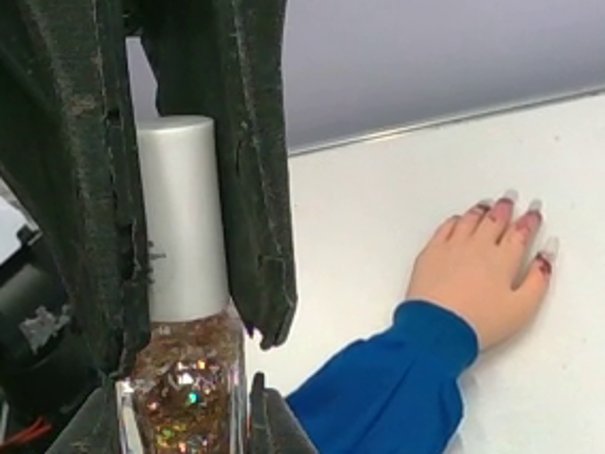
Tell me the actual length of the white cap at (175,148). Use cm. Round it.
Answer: approx. 3cm
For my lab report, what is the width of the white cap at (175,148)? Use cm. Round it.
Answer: approx. 1cm
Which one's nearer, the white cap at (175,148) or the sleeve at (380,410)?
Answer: the white cap
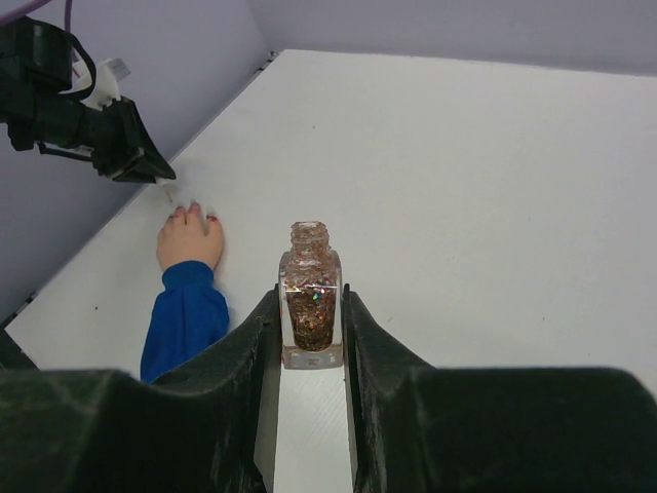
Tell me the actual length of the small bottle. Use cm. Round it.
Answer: approx. 5cm
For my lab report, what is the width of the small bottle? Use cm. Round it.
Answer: approx. 2cm
